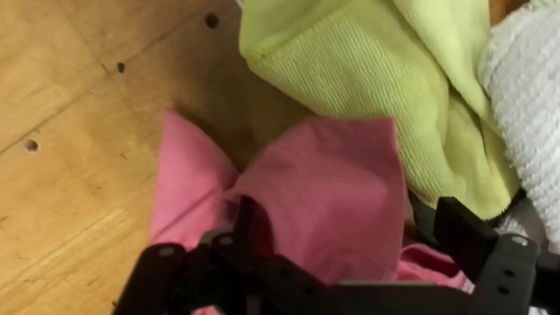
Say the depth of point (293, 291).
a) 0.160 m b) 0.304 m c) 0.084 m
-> c)
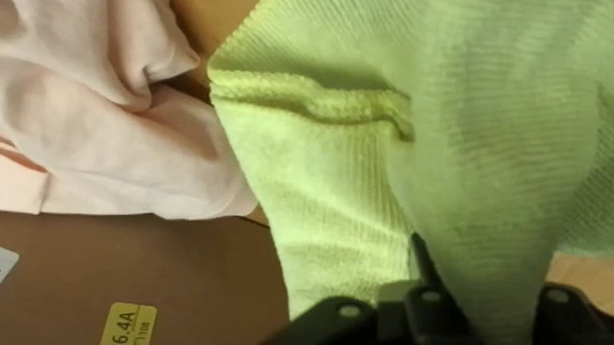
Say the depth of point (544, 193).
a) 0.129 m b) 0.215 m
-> a)
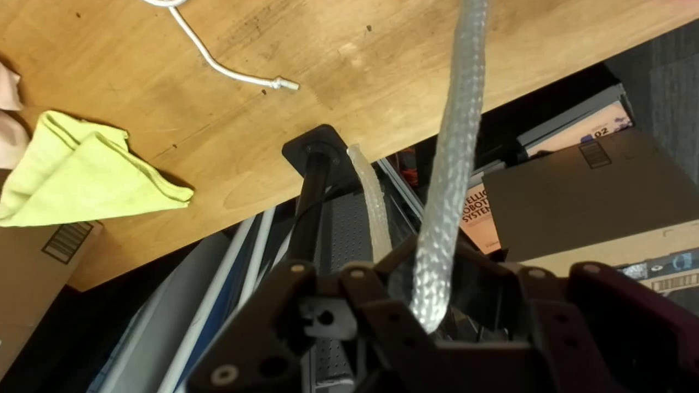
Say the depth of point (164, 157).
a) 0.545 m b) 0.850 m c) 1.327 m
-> a)
